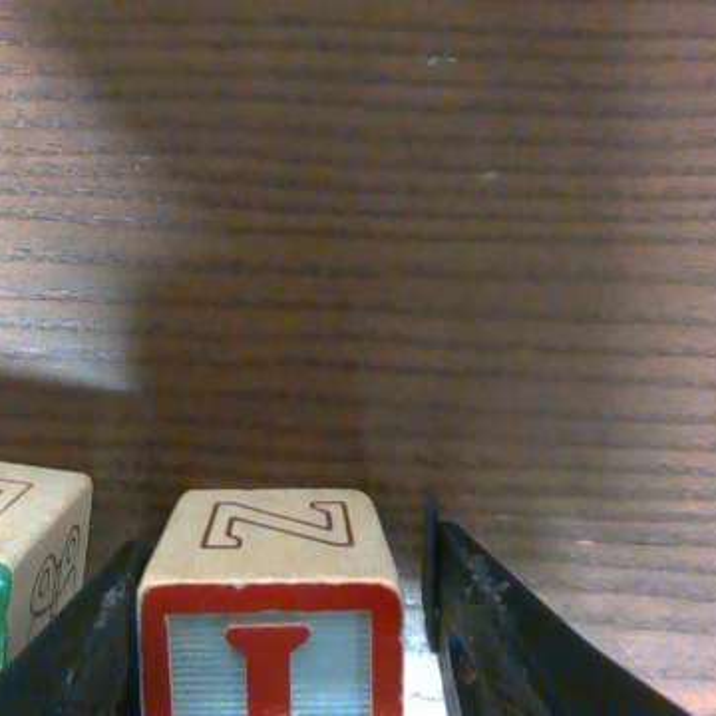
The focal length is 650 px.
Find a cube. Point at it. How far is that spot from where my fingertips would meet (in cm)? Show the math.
Where the fingertips would meet: at (277, 592), depth ~ 9.5 cm
Cube: at (269, 589), depth ~ 7.3 cm
Forward = object depth - fingertip depth = 7.3 - 9.5 = -2.2 cm
Right of the fingertips ~ -0.1 cm
Down from the fingertips ~ -0.8 cm
Distance = sqrt(forward**2 + right**2 + down**2) = sqrt((-2.2)**2 + (-0.1)**2 + (-0.8)**2) = 2.3 cm
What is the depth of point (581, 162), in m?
0.09
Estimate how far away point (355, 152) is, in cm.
9.4
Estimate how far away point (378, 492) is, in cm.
10.0
